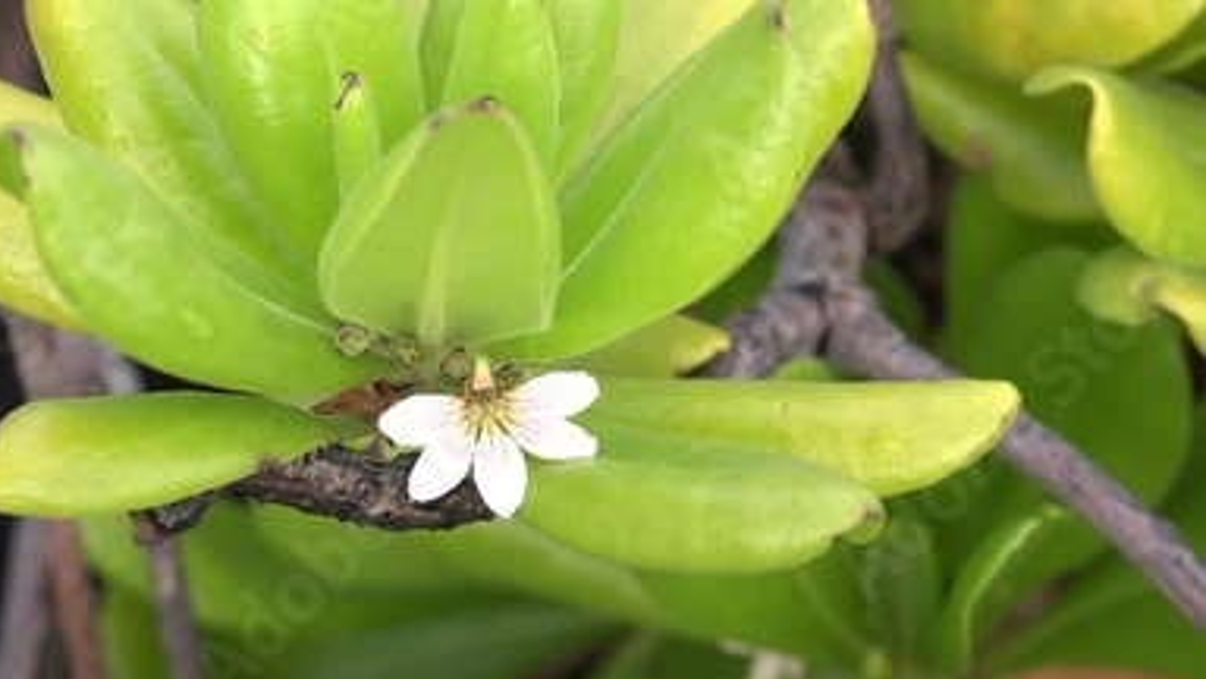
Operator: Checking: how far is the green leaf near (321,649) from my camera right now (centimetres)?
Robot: Approx. 42.8 cm
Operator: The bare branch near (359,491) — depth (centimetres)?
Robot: Approx. 29.8 cm
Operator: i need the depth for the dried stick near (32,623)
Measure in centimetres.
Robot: Approx. 41.2 cm
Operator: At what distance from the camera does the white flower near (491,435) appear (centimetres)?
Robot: Approx. 30.0 cm
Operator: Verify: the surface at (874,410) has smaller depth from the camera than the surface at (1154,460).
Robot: Yes
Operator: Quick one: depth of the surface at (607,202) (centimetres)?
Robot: Approx. 31.4 cm
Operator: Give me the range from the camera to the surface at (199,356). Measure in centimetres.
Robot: Approx. 29.6 cm
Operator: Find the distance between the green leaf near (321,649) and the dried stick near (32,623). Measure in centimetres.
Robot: Approx. 4.2 cm
